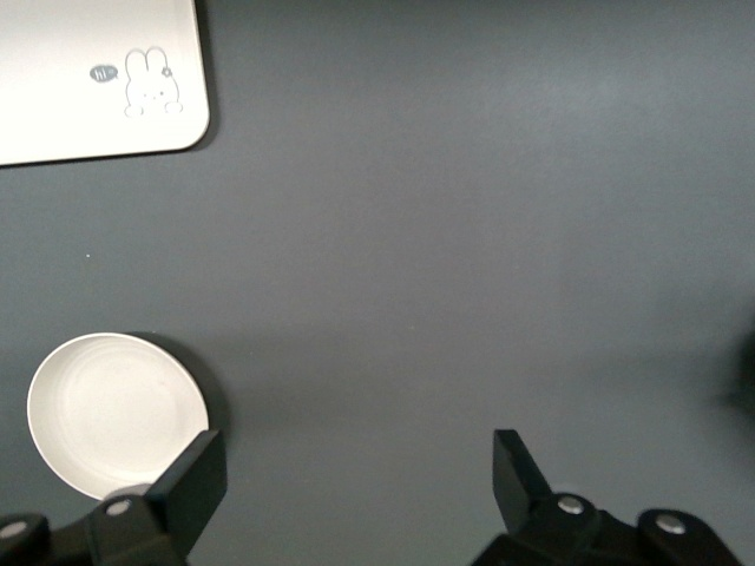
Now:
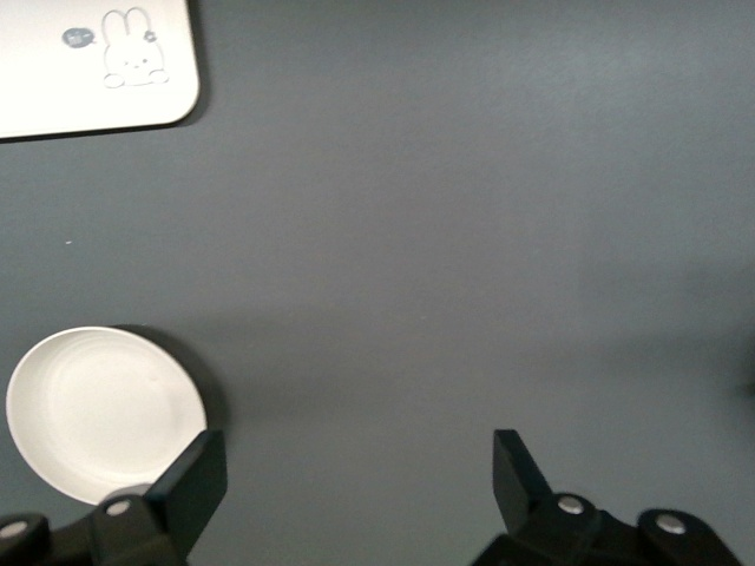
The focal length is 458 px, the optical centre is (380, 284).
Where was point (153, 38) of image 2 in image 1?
[170, 73]
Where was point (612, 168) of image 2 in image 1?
[587, 190]
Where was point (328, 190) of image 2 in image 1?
[325, 209]
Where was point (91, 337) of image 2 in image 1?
[106, 343]
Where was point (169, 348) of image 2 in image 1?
[177, 354]
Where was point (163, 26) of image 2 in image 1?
[178, 63]
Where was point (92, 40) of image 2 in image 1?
[116, 75]
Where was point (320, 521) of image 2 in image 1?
[315, 523]
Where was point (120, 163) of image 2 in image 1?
[137, 184]
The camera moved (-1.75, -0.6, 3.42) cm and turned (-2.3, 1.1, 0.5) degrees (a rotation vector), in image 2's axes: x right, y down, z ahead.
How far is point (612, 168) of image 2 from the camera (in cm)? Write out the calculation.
Match in image 1: (587, 190)
Lens distortion: small
Corrected for the turn = (587, 190) rotated by (2.3, -1.1, -0.5) degrees = (577, 170)
Shift in x = 577 - 612 = -35 px
Pixels from centre = 577 - 380 = 197 px
Depth = (focal length * move right - pixels from centre * move ahead) / shift = (458 * (-1.75) - 197 * 3.42) / (-35) = (-801.5 - 673.74) / (-35) = -1475.24 / (-35) = 42.1 cm
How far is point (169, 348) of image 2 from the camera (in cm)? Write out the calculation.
Match in image 1: (177, 354)
Lens distortion: small
Corrected for the turn = (177, 354) rotated by (2.3, -1.1, -0.5) degrees = (168, 338)
Shift in y = 338 - 348 = -10 px
Pixels from centre = 338 - 284 = 54 px
Depth = (focal length * move down - pixels from centre * move ahead) / shift = (458 * (-0.6) - 54 * 3.42) / (-10) = (-274.8 - 184.68) / (-10) = -459.48 / (-10) = 45.9 cm
